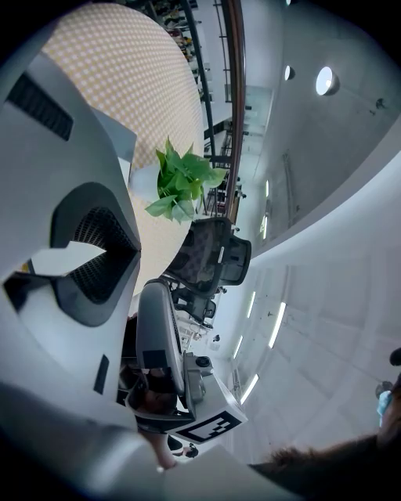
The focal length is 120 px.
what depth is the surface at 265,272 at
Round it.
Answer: About 4.8 metres
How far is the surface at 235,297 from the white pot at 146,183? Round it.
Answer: About 5.4 metres
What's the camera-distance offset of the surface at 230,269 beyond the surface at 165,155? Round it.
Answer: About 0.5 metres
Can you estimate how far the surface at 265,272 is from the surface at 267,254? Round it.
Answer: About 2.3 metres
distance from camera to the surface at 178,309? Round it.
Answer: About 1.9 metres
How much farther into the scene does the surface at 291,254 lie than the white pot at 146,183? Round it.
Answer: About 2.2 metres
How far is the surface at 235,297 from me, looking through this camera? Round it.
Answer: About 4.8 metres
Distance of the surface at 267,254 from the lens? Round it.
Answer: About 3.0 metres
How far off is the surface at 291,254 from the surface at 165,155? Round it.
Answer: About 3.2 metres
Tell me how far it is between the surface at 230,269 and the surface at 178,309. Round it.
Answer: About 1.6 metres
